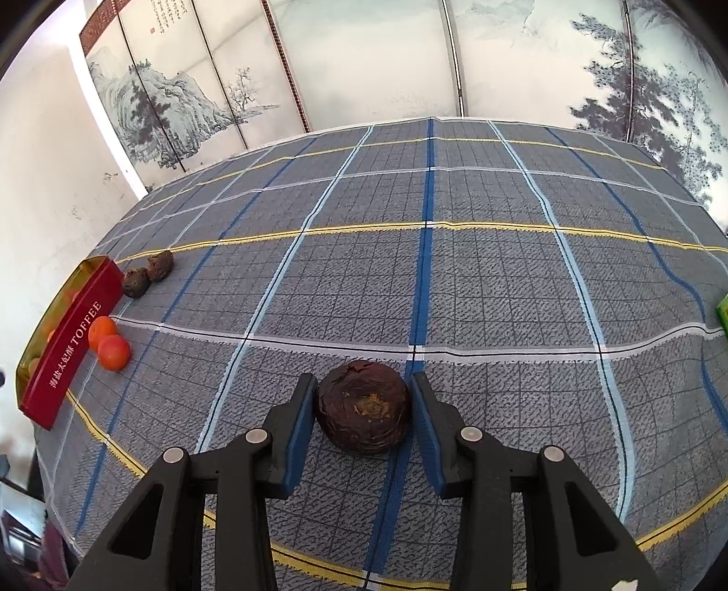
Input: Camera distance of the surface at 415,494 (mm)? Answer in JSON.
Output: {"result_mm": 91}
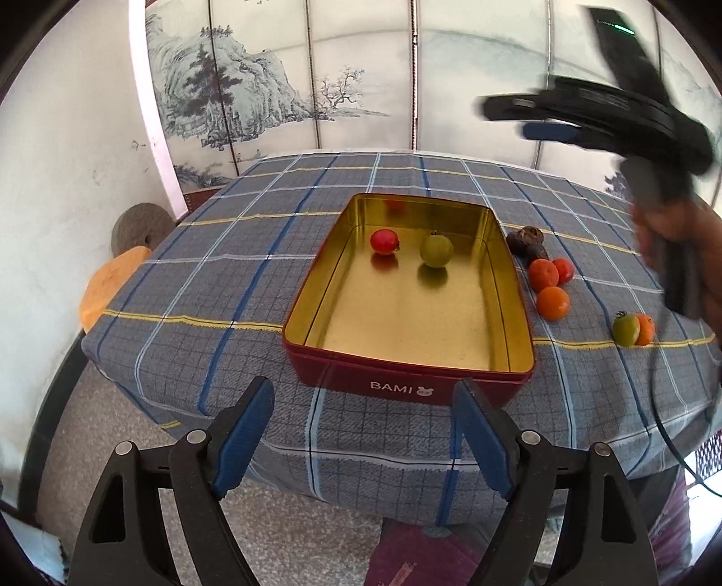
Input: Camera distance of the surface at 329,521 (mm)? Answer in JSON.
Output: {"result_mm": 577}
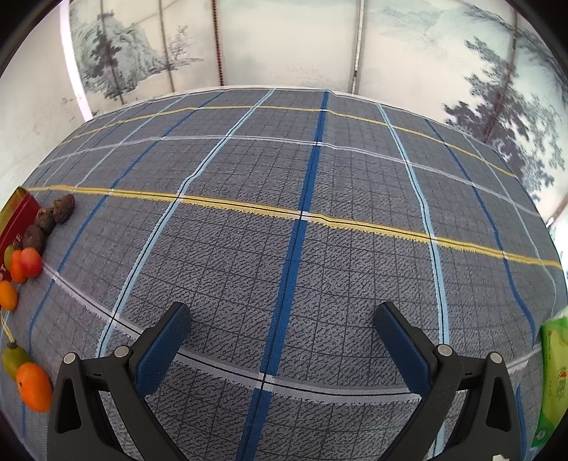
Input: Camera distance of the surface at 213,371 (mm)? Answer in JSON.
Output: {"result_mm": 92}
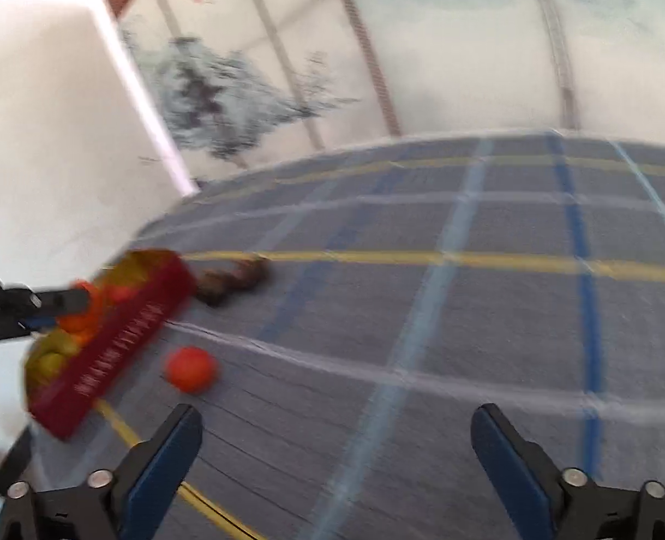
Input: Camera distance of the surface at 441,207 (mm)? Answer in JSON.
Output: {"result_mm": 307}
